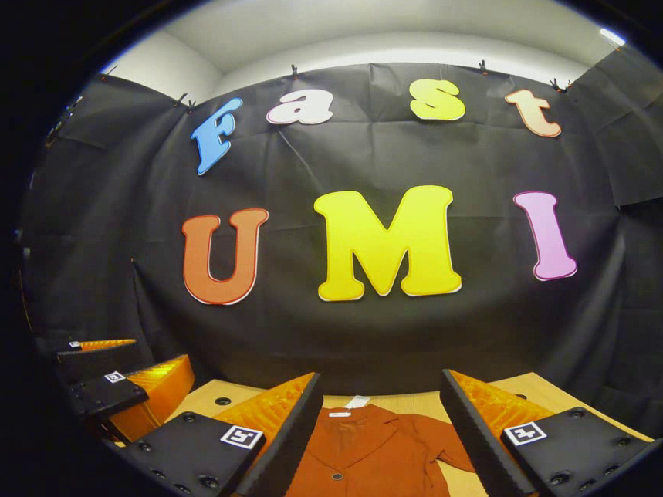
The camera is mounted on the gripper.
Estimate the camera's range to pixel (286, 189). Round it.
Approx. 68 centimeters
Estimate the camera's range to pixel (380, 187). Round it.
Approx. 61 centimeters
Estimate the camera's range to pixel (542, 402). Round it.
Approx. 32 centimeters
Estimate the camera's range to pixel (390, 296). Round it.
Approx. 57 centimeters
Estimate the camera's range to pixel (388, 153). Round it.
Approx. 64 centimeters
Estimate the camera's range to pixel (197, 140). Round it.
Approx. 74 centimeters
